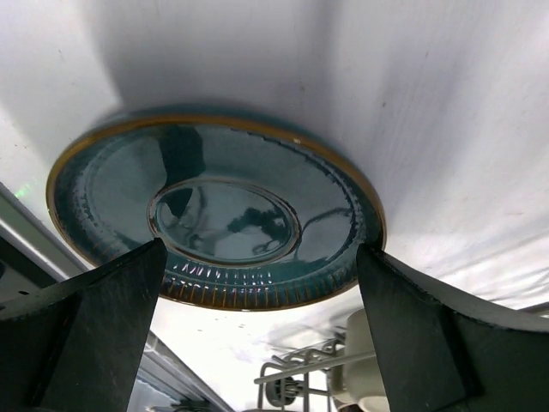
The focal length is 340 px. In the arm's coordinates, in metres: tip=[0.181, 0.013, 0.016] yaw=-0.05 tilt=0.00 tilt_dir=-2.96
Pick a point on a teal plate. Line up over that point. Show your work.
Teal plate: at (223, 215)
Where the gripper would land: (260, 232)
Gap right in the picture ~ -0.016 m
Gap up in the picture ~ 0.012 m
Picture right, in the arm's axes = (cos(yaw), sin(yaw)) = (cos(-0.05), sin(-0.05)) = (0.999, -0.050)
Picture up, in the arm's axes = (-sin(yaw), cos(yaw)) = (0.050, 0.999)
Move = gap right * picture right + gap up * picture up = -0.016 * (0.999, -0.050) + 0.012 * (0.050, 0.999) = (-0.015, 0.013) m
Goal = tip + move = (0.181, 0.013) + (-0.015, 0.013) = (0.166, 0.026) m
Length of the move = sqrt((-0.015)**2 + 0.013**2) = 0.01985 m
Lined up already (within 0.02 m)? 0.01985 < 0.02, so yes
